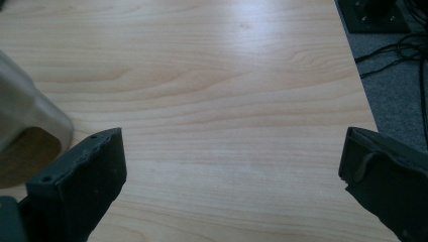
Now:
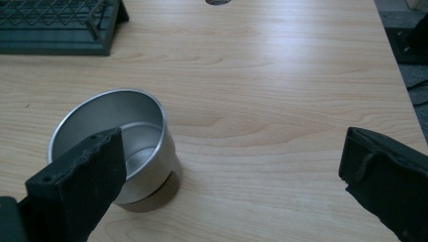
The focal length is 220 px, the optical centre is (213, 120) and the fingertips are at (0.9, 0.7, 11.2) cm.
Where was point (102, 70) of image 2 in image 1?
out of view
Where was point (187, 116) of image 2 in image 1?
[88, 71]
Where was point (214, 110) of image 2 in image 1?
[122, 61]
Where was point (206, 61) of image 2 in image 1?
[121, 10]
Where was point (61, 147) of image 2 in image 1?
out of view
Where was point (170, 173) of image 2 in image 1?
[28, 128]
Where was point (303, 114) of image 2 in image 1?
[226, 57]
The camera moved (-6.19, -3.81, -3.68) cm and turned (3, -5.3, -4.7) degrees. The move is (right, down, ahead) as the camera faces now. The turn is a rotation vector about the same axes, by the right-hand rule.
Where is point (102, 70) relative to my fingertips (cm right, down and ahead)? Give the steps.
Match in image 1: out of view, so can't triangulate
Depth ≈ 30.9 cm
Right of the camera ≈ -15.7 cm
Down from the camera ≈ -7.2 cm
From the fingertips = (right, down, depth) - fingertips = (-15.7, -7.2, 30.9) - (0.9, 0.7, 11.2) = (-16.6, -7.9, 19.7) cm
Between the fingers? no
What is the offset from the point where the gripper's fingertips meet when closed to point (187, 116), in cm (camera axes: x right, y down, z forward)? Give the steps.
Match in image 1: (88, 71)
Lens distortion: small
Corrected for the turn = (88, 71) rotated by (-3, 5.3, 4.7) degrees = (118, 76)
Shift in x = 118 - 187 = -69 px
Pixels from centre = 118 - 213 = -95 px
Depth = (focal length * move right - pixels from centre * move ahead) / shift = (220 * (-6.19) - (-95) * (-3.68)) / (-69) = (-1361.8 - 349.6) / (-69) = -1711.4 / (-69) = 24.8 cm
Right of the camera = (x - centre x) * depth / focal length = (187 - 213) * 24.8 / 220 = -2.9 cm
Down from the camera = (y - centre y) * depth / focal length = (116 - 120) * 24.8 / 220 = -0.5 cm
From the fingertips = (right, down, depth) - fingertips = (-2.9, -0.5, 24.8) - (0.9, 0.7, 11.2) = (-3.8, -1.2, 13.6) cm
Between the fingers? no
